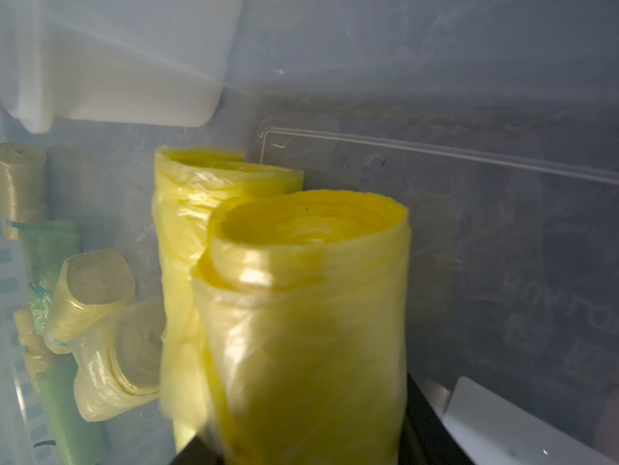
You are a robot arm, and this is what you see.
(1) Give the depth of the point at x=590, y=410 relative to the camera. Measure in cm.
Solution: Maybe 7.0 centimeters.
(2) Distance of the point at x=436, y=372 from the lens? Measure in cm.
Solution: Its depth is about 9.5 centimeters.
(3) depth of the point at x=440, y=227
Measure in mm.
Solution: 86 millimeters.
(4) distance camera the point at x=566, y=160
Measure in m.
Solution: That's 0.064 meters.
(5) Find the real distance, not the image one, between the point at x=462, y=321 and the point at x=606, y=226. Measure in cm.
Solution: About 4.5 centimeters, straight-line.
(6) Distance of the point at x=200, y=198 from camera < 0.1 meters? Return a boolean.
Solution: true
